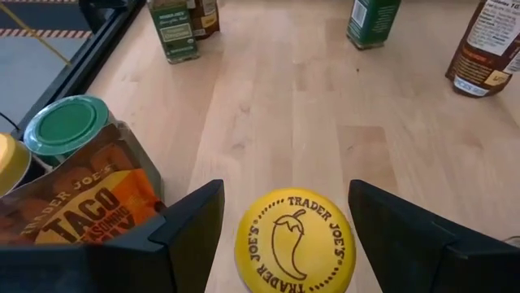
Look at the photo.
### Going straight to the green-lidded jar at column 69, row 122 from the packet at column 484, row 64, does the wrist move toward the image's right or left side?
Left.

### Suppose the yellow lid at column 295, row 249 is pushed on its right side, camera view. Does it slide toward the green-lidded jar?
Yes.

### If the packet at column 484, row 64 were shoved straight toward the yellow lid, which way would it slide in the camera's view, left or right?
Left.

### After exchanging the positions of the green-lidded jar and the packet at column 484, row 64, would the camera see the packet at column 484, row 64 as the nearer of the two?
Yes.

